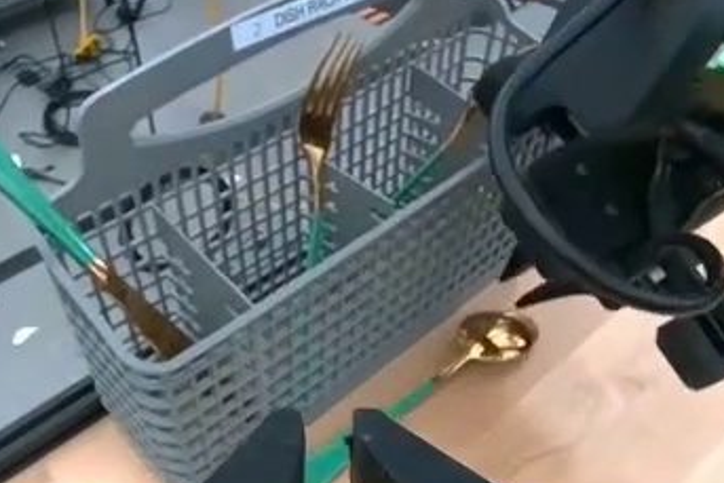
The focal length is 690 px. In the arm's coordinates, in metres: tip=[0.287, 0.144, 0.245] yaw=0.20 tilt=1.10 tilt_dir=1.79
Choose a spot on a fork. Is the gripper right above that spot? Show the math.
Fork: pixel (336, 66)
Going straight down, the gripper lands: below the picture
Error right in the picture ~ 0.020 m
Error up in the picture ~ 0.287 m
Picture right, in the arm's axes = (cos(yaw), sin(yaw)) = (cos(0.20), sin(0.20)) = (0.980, 0.199)
Picture up, in the arm's axes = (-sin(yaw), cos(yaw)) = (-0.199, 0.980)
Move = error right * picture right + error up * picture up = 0.020 * (0.980, 0.199) + 0.287 * (-0.199, 0.980) = (-0.038, 0.285) m
Goal = tip + move = (0.287, 0.144) + (-0.038, 0.285) = (0.249, 0.429) m
Distance to move = sqrt((-0.038)**2 + 0.285**2) = 0.288 m
Lined up (within 0.02 m)? 0.288 >= 0.02, so no
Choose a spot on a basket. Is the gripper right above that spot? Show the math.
Basket: pixel (186, 205)
Going straight down, the gripper lands: below the picture
Error right in the picture ~ -0.060 m
Error up in the picture ~ 0.229 m
Picture right, in the arm's axes = (cos(yaw), sin(yaw)) = (cos(0.20), sin(0.20)) = (0.980, 0.199)
Picture up, in the arm's axes = (-sin(yaw), cos(yaw)) = (-0.199, 0.980)
Move = error right * picture right + error up * picture up = -0.060 * (0.980, 0.199) + 0.229 * (-0.199, 0.980) = (-0.104, 0.212) m
Goal = tip + move = (0.287, 0.144) + (-0.104, 0.212) = (0.183, 0.356) m
Distance to move = sqrt((-0.104)**2 + 0.212**2) = 0.236 m
Lined up (within 0.02 m)? 0.236 >= 0.02, so no
